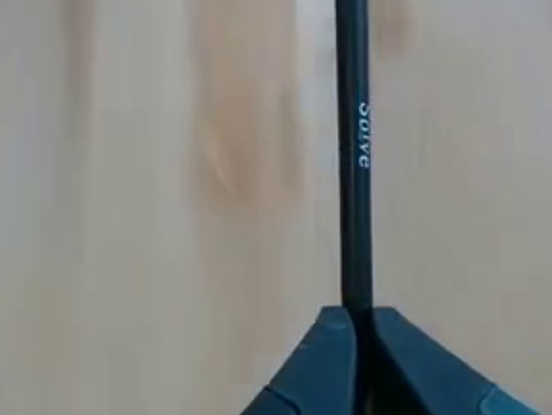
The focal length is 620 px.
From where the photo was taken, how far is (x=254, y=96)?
0.225 metres

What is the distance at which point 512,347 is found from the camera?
175 millimetres

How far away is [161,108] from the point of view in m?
0.234

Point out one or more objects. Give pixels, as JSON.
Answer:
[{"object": "thin dark-handled makeup brush", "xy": [350, 182]}]

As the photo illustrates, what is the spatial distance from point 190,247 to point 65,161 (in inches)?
2.48

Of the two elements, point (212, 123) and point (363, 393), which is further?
point (212, 123)

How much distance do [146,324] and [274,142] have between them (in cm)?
7.5

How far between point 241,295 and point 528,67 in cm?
12.0

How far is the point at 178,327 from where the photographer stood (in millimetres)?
203

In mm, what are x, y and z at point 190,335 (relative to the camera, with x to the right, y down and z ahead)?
(-28, 41, 201)

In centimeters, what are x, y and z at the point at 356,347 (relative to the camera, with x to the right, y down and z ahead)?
(1.1, 2.0, 8.7)

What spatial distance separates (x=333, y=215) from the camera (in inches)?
7.97

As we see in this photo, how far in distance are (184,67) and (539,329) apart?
0.154m

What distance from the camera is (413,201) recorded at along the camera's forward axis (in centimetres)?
19.7

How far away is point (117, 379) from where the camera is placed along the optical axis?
202 mm

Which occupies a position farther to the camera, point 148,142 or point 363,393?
point 148,142

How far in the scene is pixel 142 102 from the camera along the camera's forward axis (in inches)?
9.32

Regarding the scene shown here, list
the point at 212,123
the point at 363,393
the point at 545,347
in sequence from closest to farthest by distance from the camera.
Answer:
the point at 363,393 < the point at 545,347 < the point at 212,123
